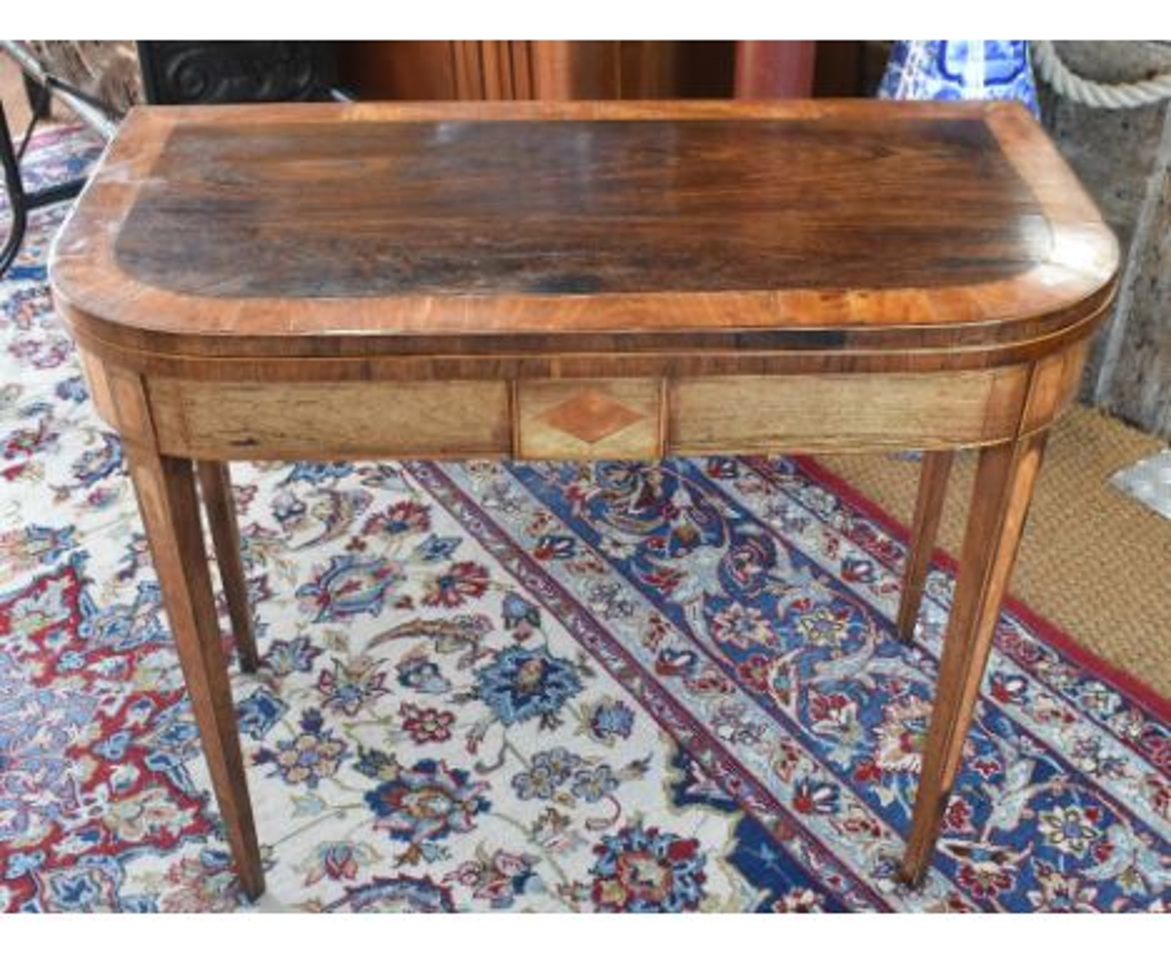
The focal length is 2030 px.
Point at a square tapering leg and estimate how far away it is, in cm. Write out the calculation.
Location: (196, 641)
Opposite edges: (151, 451), (256, 897)
Size in the image = √((256 − 151)² + (897 − 451)²) = 458 px
True size ≈ 44.0 cm
Depth = focal length × true size / size in the image = 2030 × 44.0 / 458 = 195.0 cm
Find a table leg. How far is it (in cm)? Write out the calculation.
Location: (972, 629)
Opposite edges: (912, 879), (1022, 439)
Size in the image = √((1022 − 912)² + (879 − 439)²) = 454 px
True size ≈ 44.0 cm
Depth = focal length × true size / size in the image = 2030 × 44.0 / 454 = 196.7 cm
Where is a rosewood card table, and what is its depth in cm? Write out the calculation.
Location: (584, 319)
Opposite edges: (66, 319), (1102, 311)
Size in the image = √((1102 − 66)² + (319 − 311)²) = 1036 px
True size ≈ 94.7 cm
Depth = focal length × true size / size in the image = 2030 × 94.7 / 1036 = 185.6 cm
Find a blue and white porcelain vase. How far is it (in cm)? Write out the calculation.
Location: (959, 71)
Opposite edges: (887, 71), (1032, 73)
Size in the image = √((1032 − 887)² + (73 − 71)²) = 145 px
True size ≈ 19.3 cm
Depth = focal length × true size / size in the image = 2030 × 19.3 / 145 = 270.2 cm
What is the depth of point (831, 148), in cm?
209.7
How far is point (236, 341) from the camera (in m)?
1.755
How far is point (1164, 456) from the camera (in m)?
2.902
